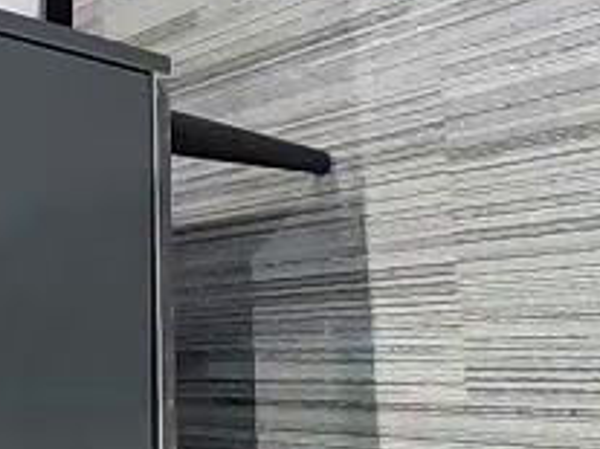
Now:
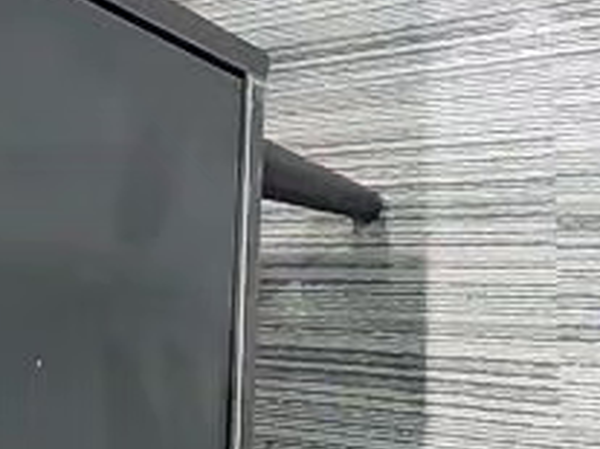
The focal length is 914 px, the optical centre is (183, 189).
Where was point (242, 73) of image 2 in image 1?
[148, 72]
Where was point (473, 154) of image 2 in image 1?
[390, 113]
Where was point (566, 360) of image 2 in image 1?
[460, 259]
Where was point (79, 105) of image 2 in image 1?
[14, 103]
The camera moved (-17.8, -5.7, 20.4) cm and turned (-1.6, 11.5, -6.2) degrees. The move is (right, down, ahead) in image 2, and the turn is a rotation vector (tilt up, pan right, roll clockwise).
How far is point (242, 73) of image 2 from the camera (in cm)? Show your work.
In image 1: (148, 72)
Lens distortion: small
With the camera's turn undone = (148, 72) rotated by (1.6, -11.5, 6.2) degrees = (-25, 29)
Shift in x = -25 - 242 = -267 px
Pixels from centre = -25 - 183 = -208 px
Depth = (focal length * move right - pixels from centre * move ahead) / shift = (914 * (-17.8) - (-208) * 20.4) / (-267) = (-16269.2 - (-4243.2)) / (-267) = -12026 / (-267) = 45.0 cm
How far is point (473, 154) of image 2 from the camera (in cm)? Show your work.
In image 1: (390, 113)
Lens distortion: small
With the camera's turn undone = (390, 113) rotated by (1.6, -11.5, 6.2) degrees = (212, 102)
Shift in x = 212 - 473 = -261 px
Pixels from centre = 212 - 183 = 29 px
Depth = (focal length * move right - pixels from centre * move ahead) / shift = (914 * (-17.8) - 29 * 20.4) / (-261) = (-16269.2 - 591.6) / (-261) = -16860.8 / (-261) = 64.6 cm
